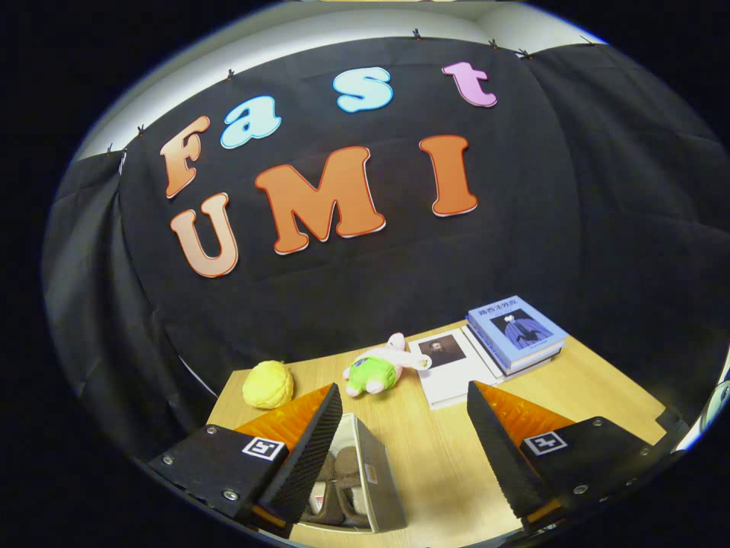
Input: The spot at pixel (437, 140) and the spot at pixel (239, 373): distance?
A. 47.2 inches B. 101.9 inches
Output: A. 47.2 inches
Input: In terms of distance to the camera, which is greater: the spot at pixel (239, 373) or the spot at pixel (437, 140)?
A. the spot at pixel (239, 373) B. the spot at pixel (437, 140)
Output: A. the spot at pixel (239, 373)
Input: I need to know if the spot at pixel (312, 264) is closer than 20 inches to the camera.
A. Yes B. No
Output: B. No
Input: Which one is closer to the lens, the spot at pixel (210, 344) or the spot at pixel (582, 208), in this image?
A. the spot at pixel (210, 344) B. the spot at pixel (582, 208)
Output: B. the spot at pixel (582, 208)
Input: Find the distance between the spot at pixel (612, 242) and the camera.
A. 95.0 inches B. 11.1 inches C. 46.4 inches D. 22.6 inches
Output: D. 22.6 inches
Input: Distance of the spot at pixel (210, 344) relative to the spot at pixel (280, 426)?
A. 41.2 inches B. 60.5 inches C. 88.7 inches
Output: A. 41.2 inches
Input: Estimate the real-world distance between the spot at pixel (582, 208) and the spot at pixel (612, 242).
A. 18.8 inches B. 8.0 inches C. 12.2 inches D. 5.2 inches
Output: B. 8.0 inches
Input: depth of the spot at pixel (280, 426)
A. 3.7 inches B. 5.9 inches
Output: A. 3.7 inches
